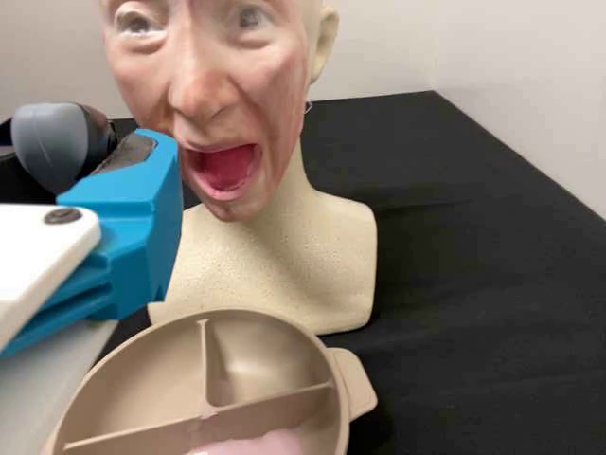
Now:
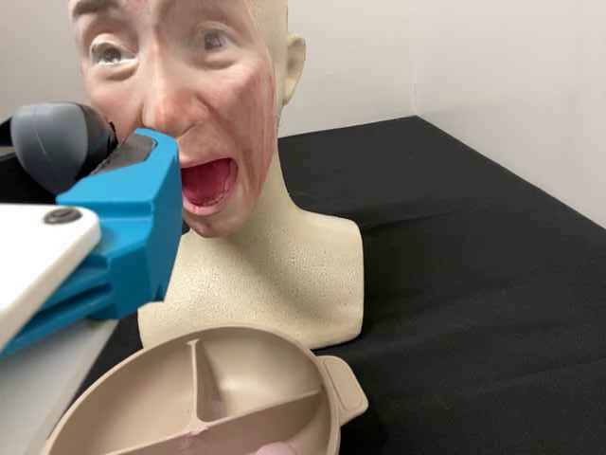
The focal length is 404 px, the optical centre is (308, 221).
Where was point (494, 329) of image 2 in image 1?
[503, 329]
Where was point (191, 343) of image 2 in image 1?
[201, 323]
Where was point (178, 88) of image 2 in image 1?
[209, 69]
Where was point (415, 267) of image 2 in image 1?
[426, 257]
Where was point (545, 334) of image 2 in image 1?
[554, 338]
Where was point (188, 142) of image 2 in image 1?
[215, 127]
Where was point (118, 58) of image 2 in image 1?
[146, 29]
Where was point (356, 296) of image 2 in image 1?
[367, 285]
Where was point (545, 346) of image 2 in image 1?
[554, 350]
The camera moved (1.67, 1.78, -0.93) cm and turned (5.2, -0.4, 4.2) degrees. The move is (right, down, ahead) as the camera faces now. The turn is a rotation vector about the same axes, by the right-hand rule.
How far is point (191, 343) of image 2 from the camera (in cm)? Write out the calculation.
In image 1: (201, 323)
Lens distortion: small
Without the rotation = (201, 323) rotated by (-5.2, 0.4, -4.2) degrees = (210, 371)
Disparity in y = 371 - 343 = 28 px
Pixels from centre = 371 - 221 = 150 px
Depth = (focal length * move down - pixels from centre * move ahead) / disparity = (404 * 1.78 - 150 * (-0.93)) / 28 = (719.12 - (-139.5)) / 28 = 858.62 / 28 = 30.7 cm
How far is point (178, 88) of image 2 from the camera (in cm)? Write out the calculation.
In image 1: (209, 69)
Lens distortion: small
Without the rotation = (209, 69) rotated by (-5.2, 0.4, -4.2) degrees = (206, 117)
Disparity in y = 117 - 88 = 29 px
Pixels from centre = 117 - 221 = -104 px
Depth = (focal length * move down - pixels from centre * move ahead) / disparity = (404 * 1.78 - (-104) * (-0.93)) / 29 = (719.12 - 96.72) / 29 = 622.4 / 29 = 21.5 cm
